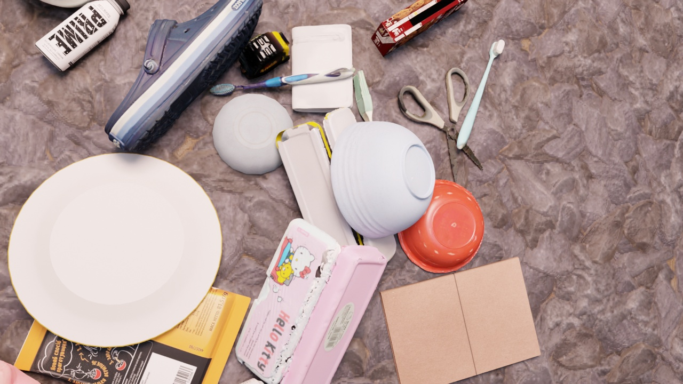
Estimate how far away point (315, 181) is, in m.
0.59
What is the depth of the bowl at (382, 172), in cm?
59.2
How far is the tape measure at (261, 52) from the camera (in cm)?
62.1
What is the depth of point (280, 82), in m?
0.62
